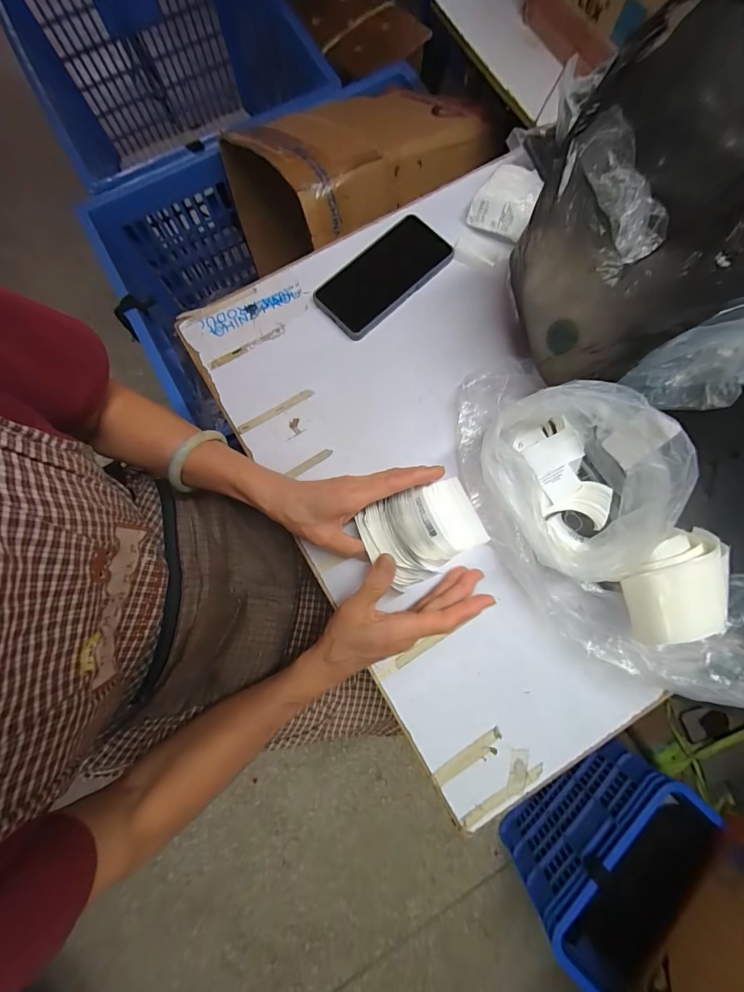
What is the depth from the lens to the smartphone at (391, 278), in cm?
43.5
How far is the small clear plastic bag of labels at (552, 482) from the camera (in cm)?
32.5
